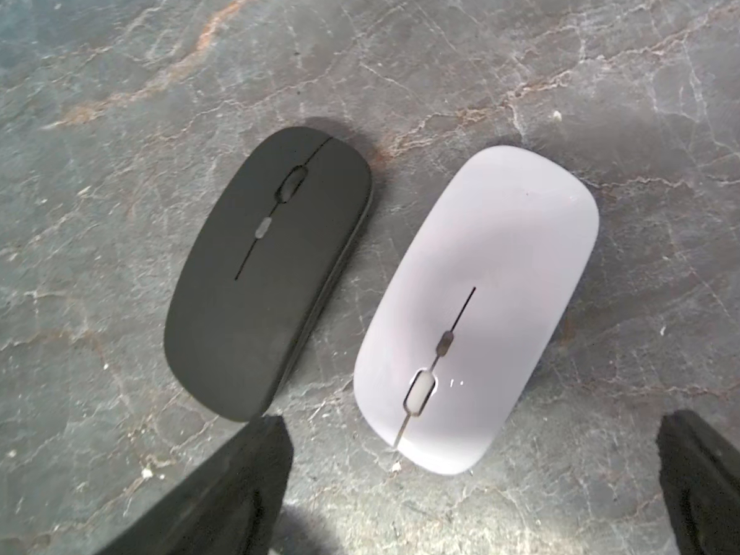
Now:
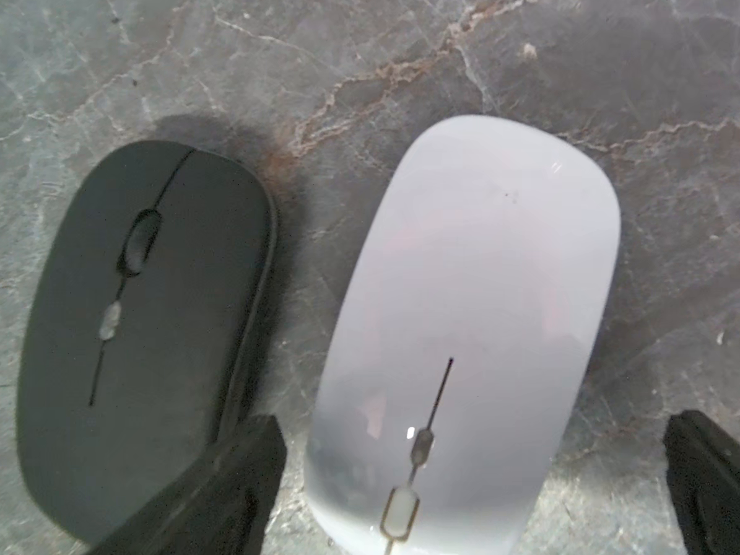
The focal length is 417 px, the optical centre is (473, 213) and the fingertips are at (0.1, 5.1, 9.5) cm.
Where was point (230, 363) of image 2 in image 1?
[326, 273]
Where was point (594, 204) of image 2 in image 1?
[581, 211]
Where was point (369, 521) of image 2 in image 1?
[395, 399]
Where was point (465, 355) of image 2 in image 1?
[484, 287]
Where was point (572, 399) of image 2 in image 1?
[548, 335]
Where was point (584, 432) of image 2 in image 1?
[555, 383]
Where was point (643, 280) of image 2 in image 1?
[612, 279]
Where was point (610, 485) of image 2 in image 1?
[569, 428]
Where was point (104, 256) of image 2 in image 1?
[266, 188]
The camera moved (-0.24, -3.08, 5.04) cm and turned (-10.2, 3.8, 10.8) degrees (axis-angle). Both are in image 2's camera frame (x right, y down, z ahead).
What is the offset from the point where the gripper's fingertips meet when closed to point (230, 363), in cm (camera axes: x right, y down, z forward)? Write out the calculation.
In image 1: (326, 273)
Lens distortion: small
Without the rotation = (326, 273) rotated by (10.2, -3.8, -10.8) degrees = (304, 229)
Shift in y = 229 - 363 = -134 px
Pixels from centre = 229 - 213 = 16 px
Depth = (focal length * move down - pixels from centre * move ahead) / shift = (417 * (-3.08) - 16 * 5.04) / (-134) = (-1284.36 - 80.64) / (-134) = -1365 / (-134) = 10.2 cm
Right of the camera: about -6.0 cm
Down from the camera: about 3.4 cm
From the fingertips = (right, down, depth) - fingertips = (-6.0, 3.4, 10.2) - (0.1, 5.1, 9.5) = (-6.1, -1.7, 0.7) cm
Between the fingers? no
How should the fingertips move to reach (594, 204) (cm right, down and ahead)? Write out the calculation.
In image 1: (581, 211)
Lens distortion: small
Without the rotation = (581, 211) rotated by (10.2, -3.8, -10.8) degrees = (545, 119)
Shift in y = 119 - 204 = -85 px
Pixels from centre = 119 - 213 = -94 px
Depth = (focal length * move down - pixels from centre * move ahead) / shift = (417 * (-3.08) - (-94) * 5.04) / (-85) = (-1284.36 - (-473.76)) / (-85) = -810.6 / (-85) = 9.5 cm
Right of the camera = (x - centre x) * depth / focal length = (594 - 473) * 9.5 / 417 = 2.8 cm
Down from the camera = (y - centre y) * depth / focal length = (204 - 213) * 9.5 / 417 = -0.2 cm
From the fingertips = (right, down, depth) - fingertips = (2.8, -0.2, 9.5) - (0.1, 5.1, 9.5) = (2.7, -5.3, 0.0) cm
Between the fingers? no
